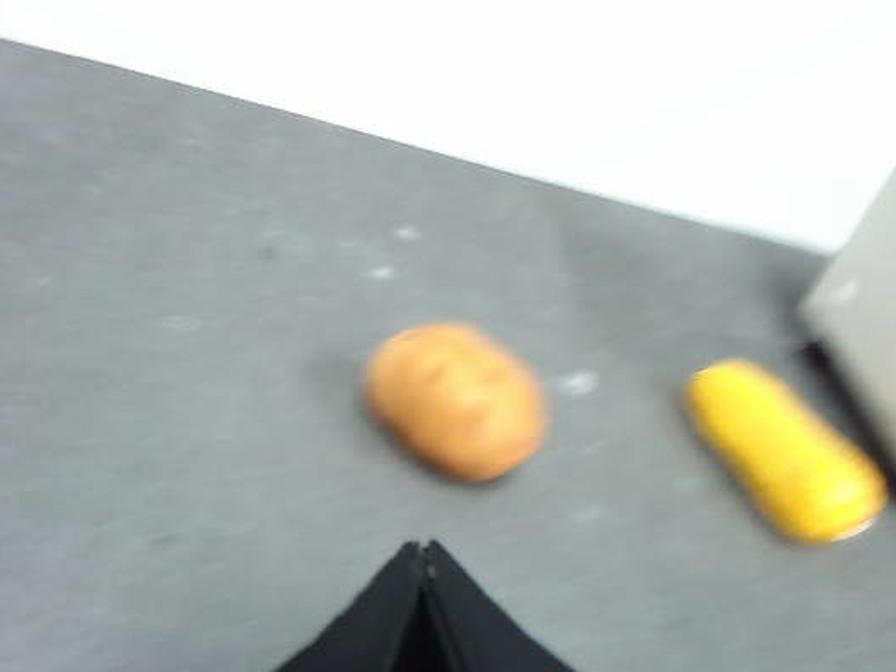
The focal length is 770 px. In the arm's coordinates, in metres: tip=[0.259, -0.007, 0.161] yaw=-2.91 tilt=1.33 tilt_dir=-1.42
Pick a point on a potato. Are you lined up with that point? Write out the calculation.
Potato: at (458, 401)
Going straight down, the gripper lands: below the image
Gap right in the image ≈ 0.044 m
Gap up in the image ≈ 0.195 m
Image right, in the arm's axes = (cos(yaw), sin(yaw)) = (cos(-2.91), sin(-2.91)) = (-0.973, -0.230)
Image up, in the arm's axes = (-sin(yaw), cos(yaw)) = (0.230, -0.973)
Move = gap right * image right + gap up * image up = 0.044 * (-0.973, -0.230) + 0.195 * (0.230, -0.973) = (0.002, -0.200) m
Target = tip + move = (0.259, -0.007) + (0.002, -0.200) = (0.261, -0.207) m
Distance to move = sqrt(0.002^2 + (-0.200)^2) = 0.200 m
Lined up (within 0.02 m)? 0.200 >= 0.02, so no
